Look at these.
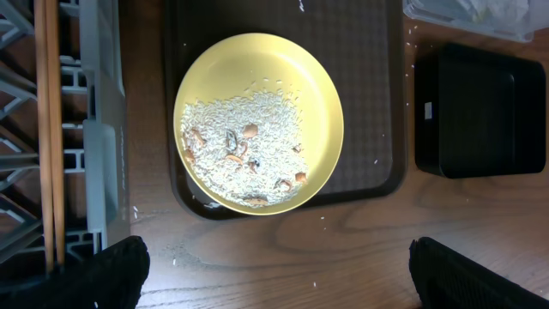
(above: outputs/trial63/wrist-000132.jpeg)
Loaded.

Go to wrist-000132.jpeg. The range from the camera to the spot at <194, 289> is twenty-eight centimetres.
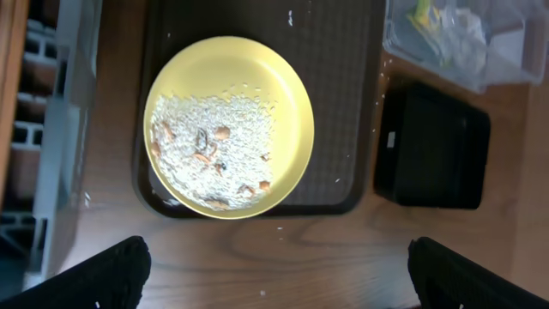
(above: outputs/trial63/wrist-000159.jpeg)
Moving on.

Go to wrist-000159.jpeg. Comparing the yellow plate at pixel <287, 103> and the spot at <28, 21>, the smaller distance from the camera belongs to the spot at <28, 21>.
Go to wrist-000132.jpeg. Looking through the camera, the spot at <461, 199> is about forty-five centimetres away.
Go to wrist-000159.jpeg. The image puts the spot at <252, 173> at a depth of thirty-one centimetres.
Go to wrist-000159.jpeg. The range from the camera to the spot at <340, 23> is thirty-seven centimetres.
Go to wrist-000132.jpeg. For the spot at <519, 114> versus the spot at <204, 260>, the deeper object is the spot at <519, 114>.
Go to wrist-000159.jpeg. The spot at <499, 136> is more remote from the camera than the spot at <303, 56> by thirty centimetres.
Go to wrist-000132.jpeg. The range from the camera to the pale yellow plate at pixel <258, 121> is thirty centimetres.
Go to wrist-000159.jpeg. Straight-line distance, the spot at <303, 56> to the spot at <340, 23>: eight centimetres.
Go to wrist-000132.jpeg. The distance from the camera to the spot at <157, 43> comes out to twenty-six centimetres.
